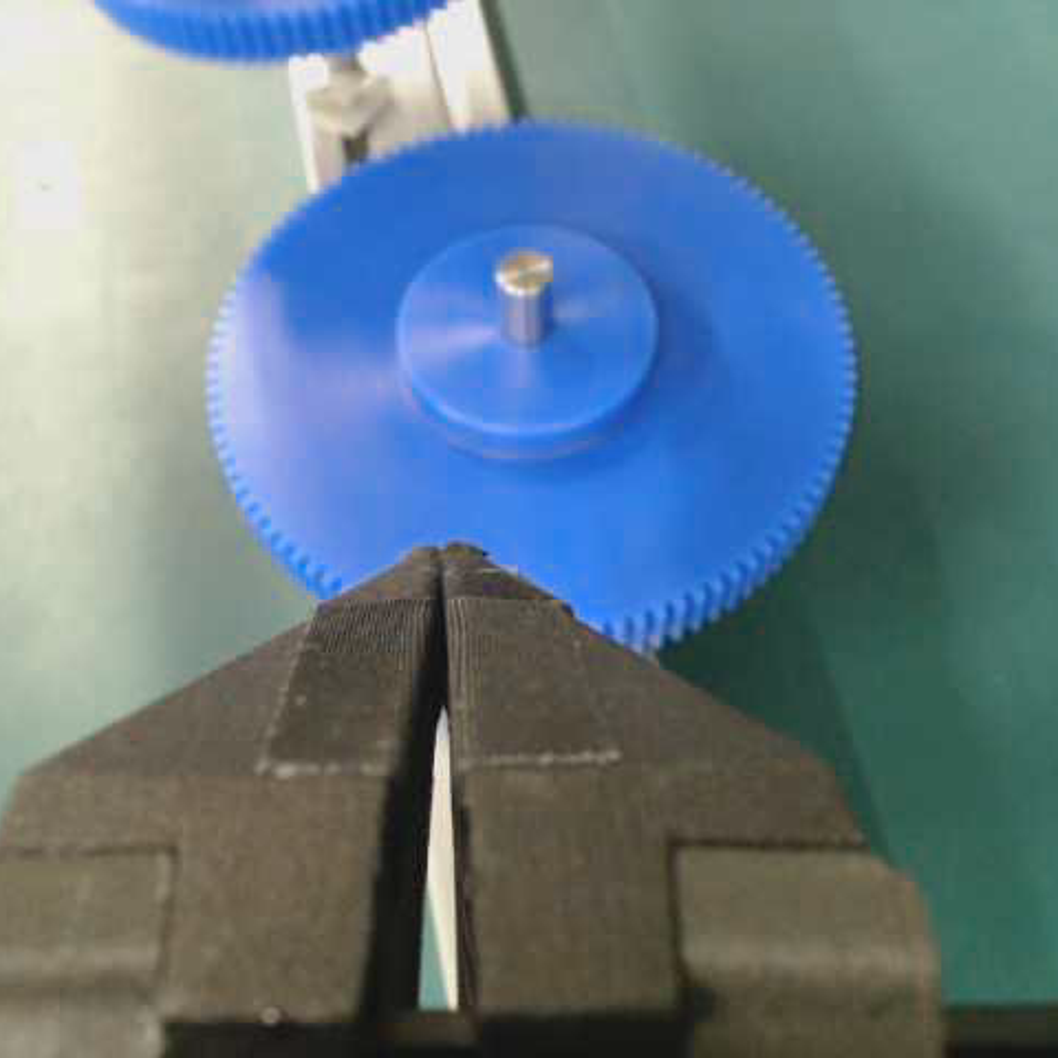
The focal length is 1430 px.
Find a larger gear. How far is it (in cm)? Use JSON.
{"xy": [527, 441], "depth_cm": 31.8}
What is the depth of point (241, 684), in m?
0.109
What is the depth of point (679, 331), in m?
0.339
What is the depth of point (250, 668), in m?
0.113
